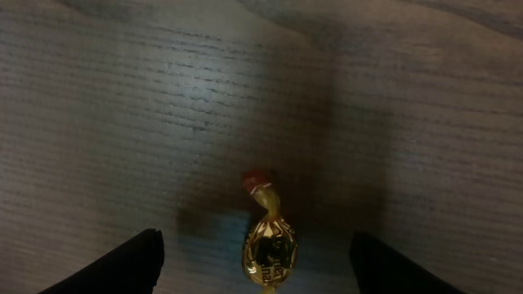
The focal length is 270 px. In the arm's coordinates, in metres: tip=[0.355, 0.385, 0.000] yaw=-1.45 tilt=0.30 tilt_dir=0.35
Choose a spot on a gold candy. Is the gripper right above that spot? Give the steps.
Gold candy: at (268, 245)
Going straight down, the gripper lands at: (260, 231)
Gap right in the picture ≈ 0.003 m
Gap up in the picture ≈ -0.005 m
Picture right, in the arm's axes = (cos(yaw), sin(yaw)) = (cos(-1.45), sin(-1.45)) = (0.121, -0.993)
Picture up, in the arm's axes = (-sin(yaw), cos(yaw)) = (0.993, 0.121)
Move = gap right × picture right + gap up × picture up = 0.003 × (0.121, -0.993) + (-0.005) × (0.993, 0.121) = (-0.005, -0.004) m
Target = tip + move = (0.355, 0.385) + (-0.005, -0.004) = (0.350, 0.381) m
Length of the move = √((-0.005)² + (-0.004)²) = 0.006 m
Lined up (within 0.02 m)? 0.006 < 0.02, so yes
